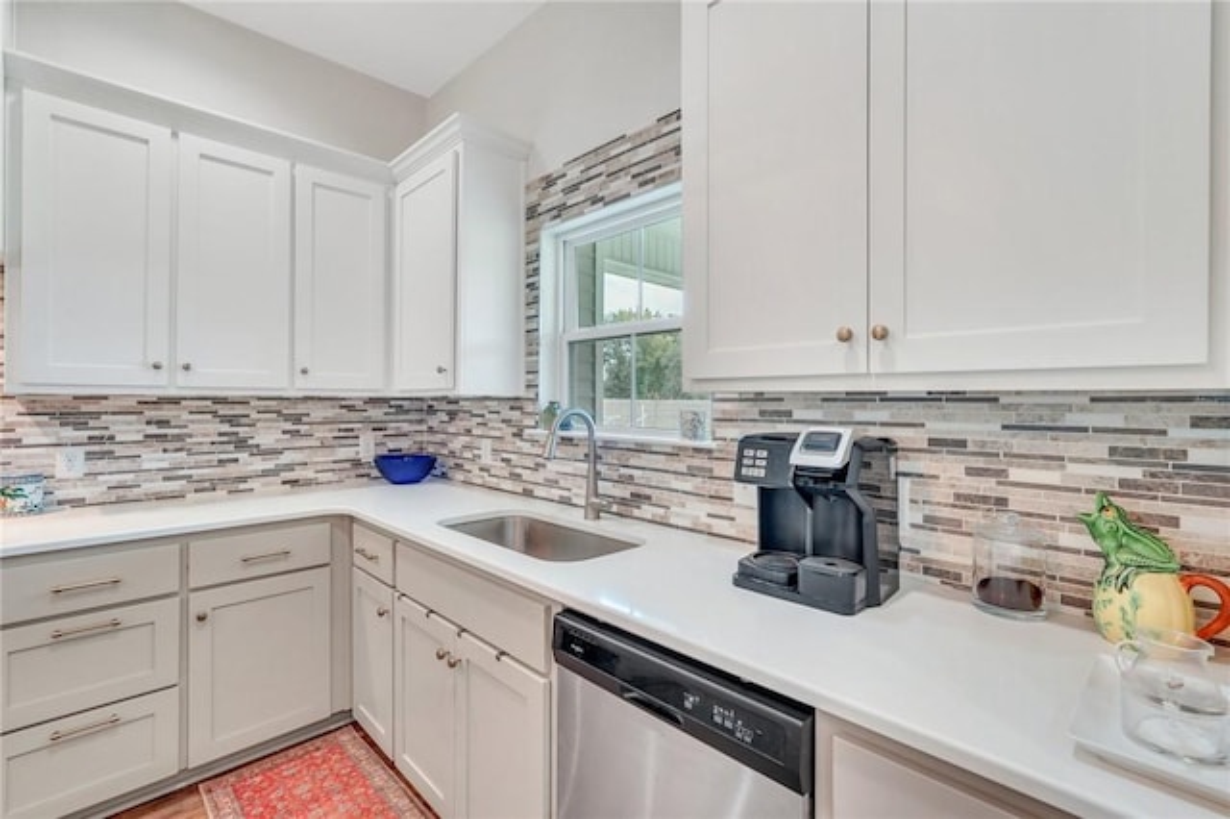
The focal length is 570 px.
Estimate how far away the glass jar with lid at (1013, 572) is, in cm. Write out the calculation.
Edges: (1010, 513), (1010, 617)
Real size: about 20.1 cm
Size in pixels = 617 - 513 = 104 px
Depth = focal length * real size / size in pixels = 570 * 20.1 / 104 = 110.2 cm
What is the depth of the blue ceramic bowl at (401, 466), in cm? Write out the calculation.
Edges: (373, 461), (437, 461)
Real size: about 30.1 cm
Size in pixels = 437 - 373 = 64 px
Depth = focal length * real size / size in pixels = 570 * 30.1 / 64 = 268.1 cm
